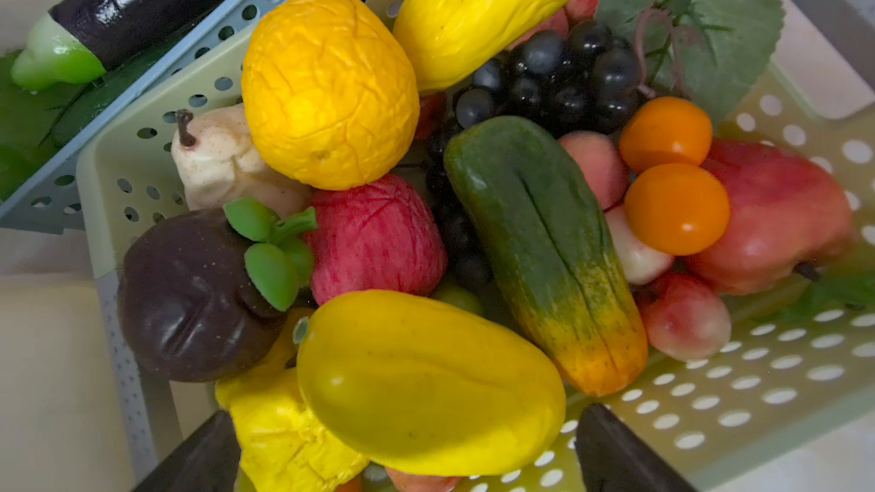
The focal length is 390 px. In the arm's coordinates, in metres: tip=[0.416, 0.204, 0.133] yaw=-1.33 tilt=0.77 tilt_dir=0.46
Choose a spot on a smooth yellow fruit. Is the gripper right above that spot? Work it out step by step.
Smooth yellow fruit: pixel (428, 356)
Spot straight below the gripper: (415, 412)
Gap right in the picture ≈ 0.003 m
Gap up in the picture ≈ 0.014 m
Picture right, in the arm's axes = (cos(yaw), sin(yaw)) = (cos(-1.33), sin(-1.33)) = (0.238, -0.971)
Picture up, in the arm's axes = (-sin(yaw), cos(yaw)) = (0.971, 0.238)
Move = gap right × picture right + gap up × picture up = 0.003 × (0.238, -0.971) + 0.014 × (0.971, 0.238) = (0.014, 0.000) m
Goal = tip + move = (0.416, 0.204) + (0.014, 0.000) = (0.430, 0.204) m
Distance to move = √(0.014² + 0.000²) = 0.014 m
Lined up (within 0.02 m)? 0.014 < 0.02, so yes
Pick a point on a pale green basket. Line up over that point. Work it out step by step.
Pale green basket: pixel (770, 387)
Spot straight below the gripper: (415, 412)
Gap right in the picture ≈ 0.109 m
Gap up in the picture ≈ 0.003 m
Picture right, in the arm's axes = (cos(yaw), sin(yaw)) = (cos(-1.33), sin(-1.33)) = (0.238, -0.971)
Picture up, in the arm's axes = (-sin(yaw), cos(yaw)) = (0.971, 0.238)
Move = gap right × picture right + gap up × picture up = 0.109 × (0.238, -0.971) + 0.003 × (0.971, 0.238) = (0.029, -0.105) m
Goal = tip + move = (0.416, 0.204) + (0.029, -0.105) = (0.445, 0.099) m
Distance to move = √(0.029² + (-0.105)²) = 0.109 m
Lined up to begin with (within 0.02 m)? 0.109 ≥ 0.02, so no
